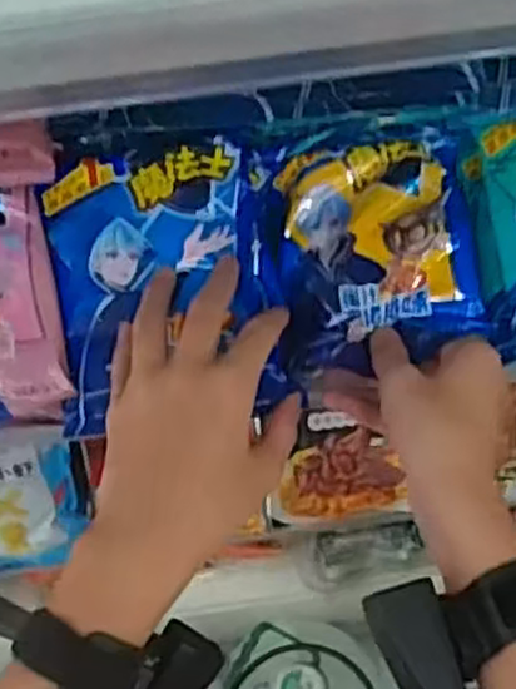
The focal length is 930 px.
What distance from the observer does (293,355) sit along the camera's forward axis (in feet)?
1.846

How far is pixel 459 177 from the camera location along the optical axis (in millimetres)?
624

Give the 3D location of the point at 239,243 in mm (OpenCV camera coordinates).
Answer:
(-9, -56, 559)

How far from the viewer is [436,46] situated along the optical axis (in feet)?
1.182

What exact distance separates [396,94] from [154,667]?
0.362m

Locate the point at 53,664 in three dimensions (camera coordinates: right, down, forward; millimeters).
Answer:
(-89, 138, 395)

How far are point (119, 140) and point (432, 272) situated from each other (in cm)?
20.4

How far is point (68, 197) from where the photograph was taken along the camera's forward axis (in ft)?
1.887

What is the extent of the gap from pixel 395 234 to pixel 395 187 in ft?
0.106

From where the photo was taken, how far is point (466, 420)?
0.457 meters

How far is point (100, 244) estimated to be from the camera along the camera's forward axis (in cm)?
55.9

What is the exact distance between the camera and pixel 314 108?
0.586 meters

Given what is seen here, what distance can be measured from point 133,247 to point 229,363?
11.4 centimetres

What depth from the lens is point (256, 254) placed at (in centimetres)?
56.8

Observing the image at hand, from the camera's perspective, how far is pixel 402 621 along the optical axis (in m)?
0.428

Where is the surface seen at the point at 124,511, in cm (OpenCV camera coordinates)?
(-6.0, 7.6, 42.2)
